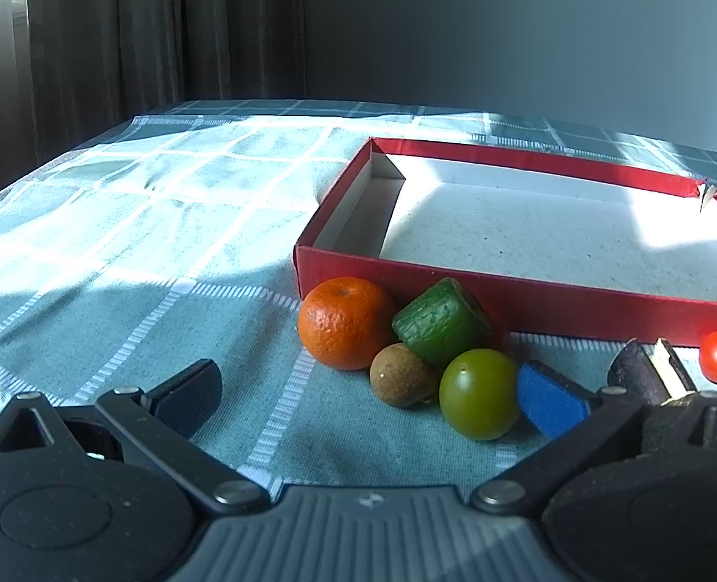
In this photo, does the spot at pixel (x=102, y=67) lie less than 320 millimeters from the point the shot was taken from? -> no
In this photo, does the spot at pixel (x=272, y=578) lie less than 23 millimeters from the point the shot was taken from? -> no
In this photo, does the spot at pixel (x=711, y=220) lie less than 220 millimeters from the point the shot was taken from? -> no
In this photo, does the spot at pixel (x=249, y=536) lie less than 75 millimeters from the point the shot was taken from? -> yes
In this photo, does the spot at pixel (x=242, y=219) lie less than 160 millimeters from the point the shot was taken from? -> no
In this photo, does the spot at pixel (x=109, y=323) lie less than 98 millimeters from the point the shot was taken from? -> no
